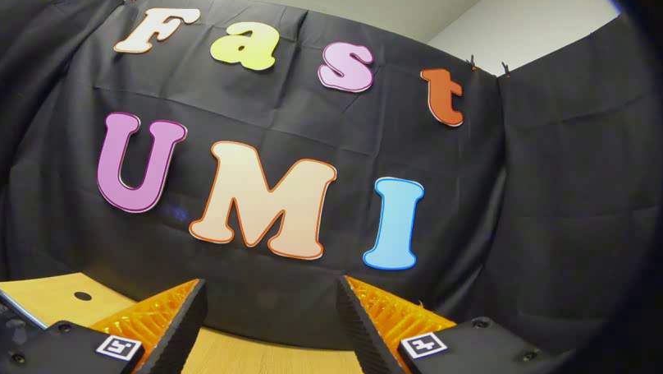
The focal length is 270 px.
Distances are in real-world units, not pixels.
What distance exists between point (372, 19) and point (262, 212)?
8.120 feet

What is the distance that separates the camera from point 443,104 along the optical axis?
36.87 inches

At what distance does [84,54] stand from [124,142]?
0.541 meters

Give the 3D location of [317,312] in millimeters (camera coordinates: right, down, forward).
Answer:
(-22, 408, 685)

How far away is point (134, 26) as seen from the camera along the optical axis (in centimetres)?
66.2

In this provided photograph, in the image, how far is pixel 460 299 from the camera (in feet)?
2.903

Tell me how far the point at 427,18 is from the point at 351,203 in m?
2.340

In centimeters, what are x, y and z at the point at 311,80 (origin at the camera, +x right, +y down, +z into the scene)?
(-5.5, -39.9, 82.1)

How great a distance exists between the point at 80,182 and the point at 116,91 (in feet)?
1.187

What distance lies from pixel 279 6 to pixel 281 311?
128.2 cm

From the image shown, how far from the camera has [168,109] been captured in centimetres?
63.9

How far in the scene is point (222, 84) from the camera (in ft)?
2.360

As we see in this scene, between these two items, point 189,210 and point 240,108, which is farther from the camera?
point 240,108

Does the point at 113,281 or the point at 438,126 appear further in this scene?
the point at 438,126

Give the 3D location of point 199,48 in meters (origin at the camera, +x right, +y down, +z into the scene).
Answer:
(-0.437, -0.551, 0.722)

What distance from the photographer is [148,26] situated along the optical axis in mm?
675

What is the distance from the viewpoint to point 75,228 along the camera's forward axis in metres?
0.494

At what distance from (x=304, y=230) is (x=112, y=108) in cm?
73.2

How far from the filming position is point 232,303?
0.631 m

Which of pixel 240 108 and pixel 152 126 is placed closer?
pixel 152 126

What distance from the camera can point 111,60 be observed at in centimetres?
59.9
